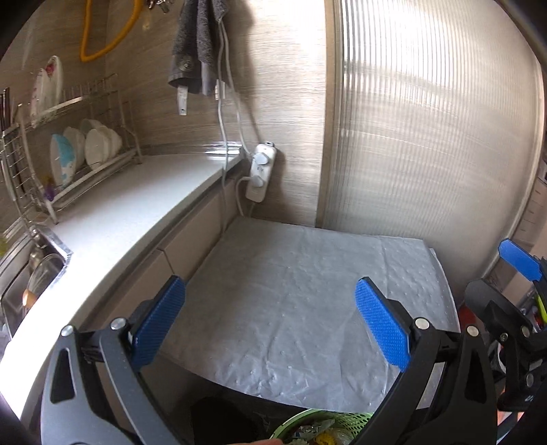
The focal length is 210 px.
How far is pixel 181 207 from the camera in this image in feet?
1.14

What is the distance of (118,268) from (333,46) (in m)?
0.53

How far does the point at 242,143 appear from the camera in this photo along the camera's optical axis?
20.91 inches

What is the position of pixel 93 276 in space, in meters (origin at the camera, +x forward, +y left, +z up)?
(0.194, 0.227, -0.068)

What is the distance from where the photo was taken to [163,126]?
1.846 feet

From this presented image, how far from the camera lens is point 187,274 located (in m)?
0.40

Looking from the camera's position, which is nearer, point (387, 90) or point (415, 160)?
point (387, 90)

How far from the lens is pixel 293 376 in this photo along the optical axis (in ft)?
0.79

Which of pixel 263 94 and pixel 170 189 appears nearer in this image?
pixel 170 189

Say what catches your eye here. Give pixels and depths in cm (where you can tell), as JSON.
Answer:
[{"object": "ribbed translucent panel", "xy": [427, 137], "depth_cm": 37.4}, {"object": "crinkled grey-white cover", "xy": [301, 301], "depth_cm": 34.8}, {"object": "dish rack", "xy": [68, 154]}, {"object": "white counter", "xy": [113, 219], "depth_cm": 29.8}, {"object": "power strip", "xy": [261, 171], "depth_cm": 54.0}, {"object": "green mesh basket", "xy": [318, 426]}]

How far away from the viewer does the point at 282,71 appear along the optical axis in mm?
406

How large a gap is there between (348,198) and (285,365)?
43.1 cm

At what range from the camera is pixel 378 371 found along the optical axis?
0.23m

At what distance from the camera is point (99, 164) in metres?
0.41

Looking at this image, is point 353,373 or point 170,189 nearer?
point 353,373

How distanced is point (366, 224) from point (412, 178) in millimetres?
190

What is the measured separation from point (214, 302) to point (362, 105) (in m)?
0.51

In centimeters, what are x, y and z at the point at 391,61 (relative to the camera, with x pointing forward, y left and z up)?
(30.4, -27.0, 35.7)
